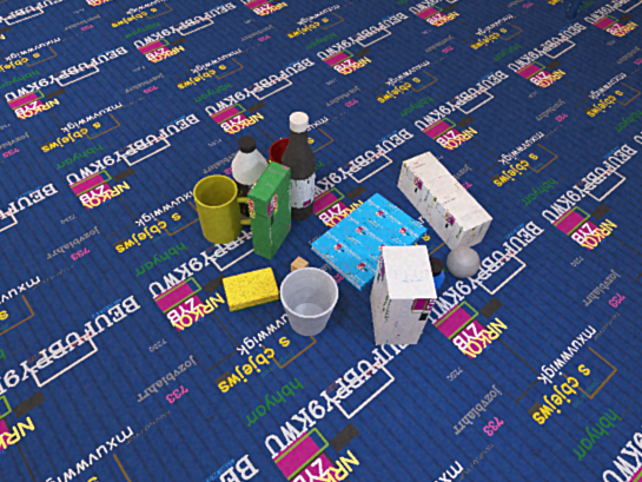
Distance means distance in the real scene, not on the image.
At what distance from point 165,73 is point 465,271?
0.87 m

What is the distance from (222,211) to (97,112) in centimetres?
51.1

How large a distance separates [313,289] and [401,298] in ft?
0.60

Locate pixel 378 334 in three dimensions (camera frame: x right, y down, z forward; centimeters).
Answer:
(9.2, 14.9, 81.8)

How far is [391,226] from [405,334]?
0.24m

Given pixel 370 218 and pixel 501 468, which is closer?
pixel 501 468

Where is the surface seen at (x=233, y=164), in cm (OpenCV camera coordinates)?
(-15.4, -13.5, 89.5)

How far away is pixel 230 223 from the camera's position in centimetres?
91.9

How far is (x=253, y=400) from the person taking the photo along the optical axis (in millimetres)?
784

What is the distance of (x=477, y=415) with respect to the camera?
0.79m

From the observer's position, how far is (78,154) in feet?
3.55

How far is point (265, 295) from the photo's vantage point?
34.03 inches

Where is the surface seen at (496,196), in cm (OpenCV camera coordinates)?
(35.7, -9.1, 105.4)

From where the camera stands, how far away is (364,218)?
986 millimetres

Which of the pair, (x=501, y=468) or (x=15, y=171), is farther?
(x=15, y=171)

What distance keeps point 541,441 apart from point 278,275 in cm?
49.2

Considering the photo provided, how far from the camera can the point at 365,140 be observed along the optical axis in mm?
1138

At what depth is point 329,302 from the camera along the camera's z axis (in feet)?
2.76

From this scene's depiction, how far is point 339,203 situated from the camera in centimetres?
102.7

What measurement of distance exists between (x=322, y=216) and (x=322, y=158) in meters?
0.16
